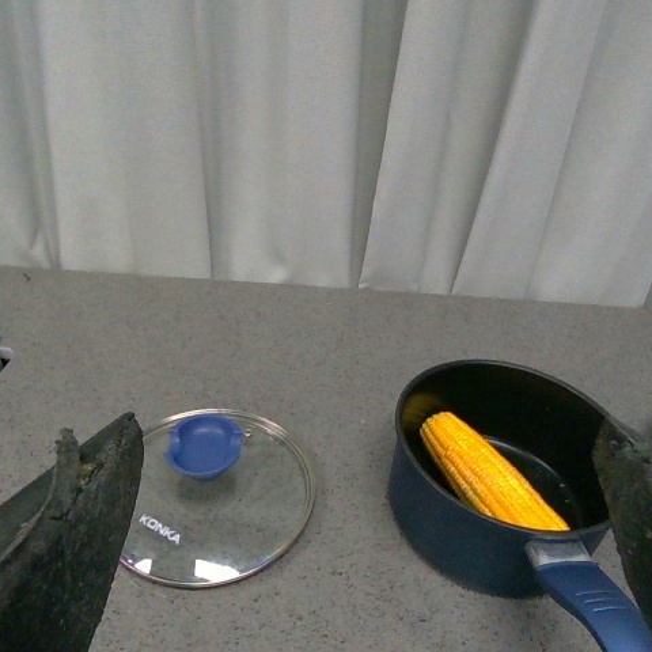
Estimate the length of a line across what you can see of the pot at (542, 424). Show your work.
True size ≈ 16.2 cm
Edge pixels: (495, 594), (585, 397)
Size in pixels = sqrt((585 - 495)^2 + (594 - 397)^2) = 217 px
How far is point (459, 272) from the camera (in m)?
0.708
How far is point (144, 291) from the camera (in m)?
0.686
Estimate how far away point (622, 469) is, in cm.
8.9
